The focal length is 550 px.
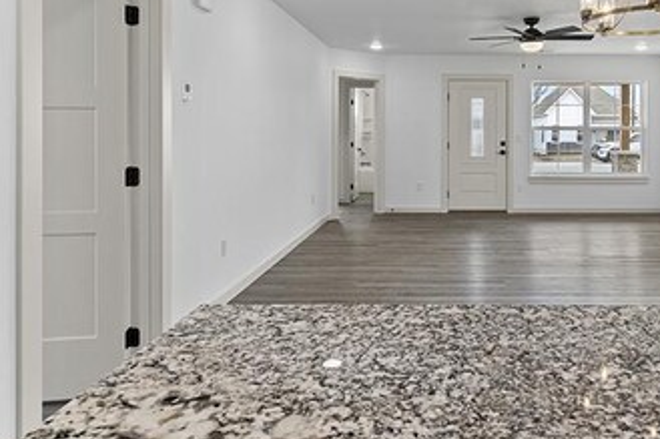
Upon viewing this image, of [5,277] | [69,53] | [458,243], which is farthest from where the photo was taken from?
[458,243]

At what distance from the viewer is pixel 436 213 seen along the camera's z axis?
26.2ft

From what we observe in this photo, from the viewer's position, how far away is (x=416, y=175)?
809 centimetres

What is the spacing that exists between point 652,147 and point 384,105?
409cm

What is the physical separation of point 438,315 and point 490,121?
24.3 ft

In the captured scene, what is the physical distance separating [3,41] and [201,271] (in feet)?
6.80

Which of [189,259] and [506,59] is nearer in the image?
[189,259]

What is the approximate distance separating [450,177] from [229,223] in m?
4.65

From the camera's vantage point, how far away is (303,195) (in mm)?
6458

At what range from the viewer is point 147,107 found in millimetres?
2743

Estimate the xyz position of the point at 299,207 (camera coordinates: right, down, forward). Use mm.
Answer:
(-279, -166, 6297)

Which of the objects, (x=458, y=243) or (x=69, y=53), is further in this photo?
(x=458, y=243)

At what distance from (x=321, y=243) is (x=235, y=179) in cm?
211

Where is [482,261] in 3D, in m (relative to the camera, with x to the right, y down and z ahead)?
(1.48, 0.39, 5.15)

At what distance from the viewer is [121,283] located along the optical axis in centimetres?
289

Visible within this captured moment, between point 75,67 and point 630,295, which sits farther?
point 630,295

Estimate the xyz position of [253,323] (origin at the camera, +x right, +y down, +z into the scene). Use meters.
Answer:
(-0.12, 0.18, 1.05)

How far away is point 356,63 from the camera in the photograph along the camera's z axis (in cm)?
766

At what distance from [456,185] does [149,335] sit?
19.5 feet

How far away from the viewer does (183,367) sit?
0.88 metres

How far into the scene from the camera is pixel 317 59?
6820 millimetres

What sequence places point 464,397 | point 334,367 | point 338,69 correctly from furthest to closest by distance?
point 338,69 → point 334,367 → point 464,397

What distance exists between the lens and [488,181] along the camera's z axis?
802cm
